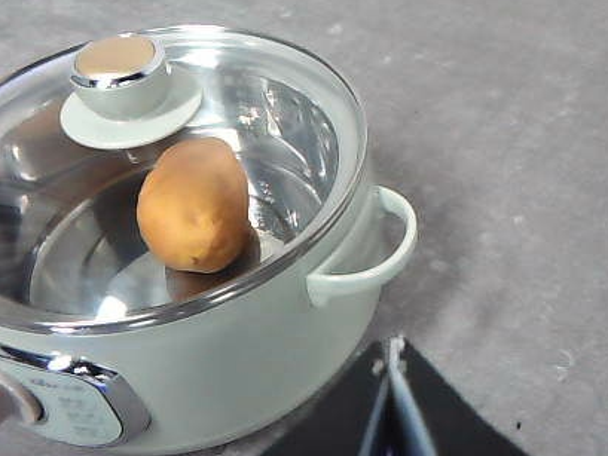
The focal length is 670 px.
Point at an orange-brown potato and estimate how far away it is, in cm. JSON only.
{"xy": [196, 205], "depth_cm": 38.2}
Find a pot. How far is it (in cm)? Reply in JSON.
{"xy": [202, 366], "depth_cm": 31.5}
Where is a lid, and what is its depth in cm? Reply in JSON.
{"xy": [262, 97], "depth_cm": 43.6}
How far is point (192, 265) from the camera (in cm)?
38.8
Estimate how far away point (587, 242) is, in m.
0.487
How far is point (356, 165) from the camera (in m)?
0.354
